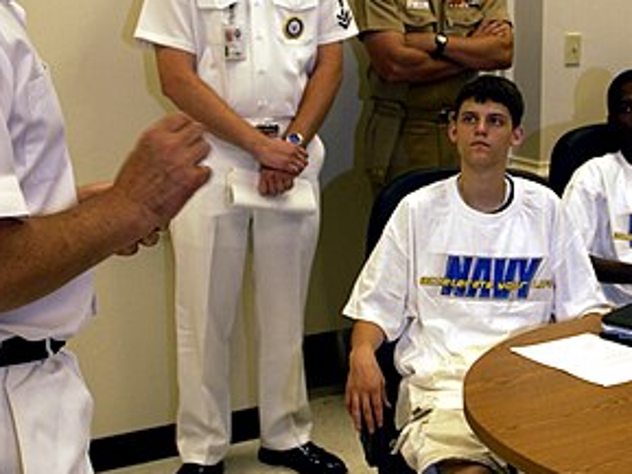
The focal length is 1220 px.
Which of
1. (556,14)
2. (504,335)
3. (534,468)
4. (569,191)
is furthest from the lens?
(556,14)

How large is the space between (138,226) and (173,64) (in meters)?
2.14

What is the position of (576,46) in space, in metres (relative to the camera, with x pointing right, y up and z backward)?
(0.94, 0.68, -4.29)

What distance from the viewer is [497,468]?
237 centimetres

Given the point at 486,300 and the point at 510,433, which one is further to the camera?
the point at 486,300

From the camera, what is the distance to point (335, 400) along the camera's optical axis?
169 inches

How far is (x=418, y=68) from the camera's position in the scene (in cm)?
385

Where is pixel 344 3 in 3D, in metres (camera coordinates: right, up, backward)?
(0.08, 0.71, -3.68)

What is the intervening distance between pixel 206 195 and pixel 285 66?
0.43m

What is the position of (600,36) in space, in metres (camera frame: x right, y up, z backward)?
(1.04, 0.74, -4.35)

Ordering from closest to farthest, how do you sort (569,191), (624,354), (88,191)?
1. (88,191)
2. (624,354)
3. (569,191)

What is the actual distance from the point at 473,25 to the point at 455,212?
1.42 metres

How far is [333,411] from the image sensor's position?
13.8ft

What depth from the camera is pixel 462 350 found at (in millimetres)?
2678

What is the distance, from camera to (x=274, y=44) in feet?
11.6

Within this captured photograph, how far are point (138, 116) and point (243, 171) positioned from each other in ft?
1.23

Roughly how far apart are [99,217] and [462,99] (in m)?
1.49

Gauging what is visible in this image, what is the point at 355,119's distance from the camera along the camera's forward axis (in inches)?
169

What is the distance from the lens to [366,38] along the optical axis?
3942 millimetres

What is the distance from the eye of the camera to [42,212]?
4.83ft

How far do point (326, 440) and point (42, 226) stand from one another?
8.88 ft

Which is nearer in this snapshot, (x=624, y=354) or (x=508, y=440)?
(x=508, y=440)

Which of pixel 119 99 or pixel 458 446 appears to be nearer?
pixel 458 446
